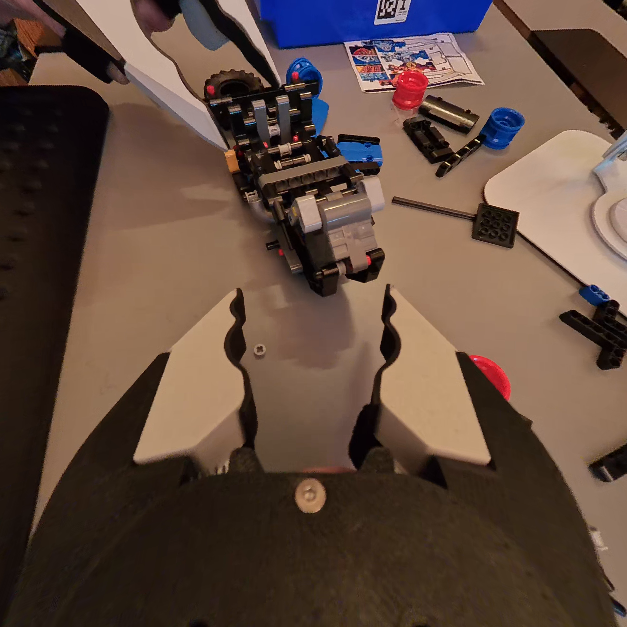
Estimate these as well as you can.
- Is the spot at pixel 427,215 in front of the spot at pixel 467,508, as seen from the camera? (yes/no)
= No.
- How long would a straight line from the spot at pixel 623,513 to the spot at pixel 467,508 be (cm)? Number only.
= 18.8
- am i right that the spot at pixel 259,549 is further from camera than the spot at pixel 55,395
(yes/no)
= No.
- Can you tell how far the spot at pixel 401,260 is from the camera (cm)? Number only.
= 20.4
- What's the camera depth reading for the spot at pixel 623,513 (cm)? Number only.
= 14.5
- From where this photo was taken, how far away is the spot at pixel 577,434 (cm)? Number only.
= 15.9
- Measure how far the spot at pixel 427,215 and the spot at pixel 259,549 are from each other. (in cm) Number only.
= 24.2
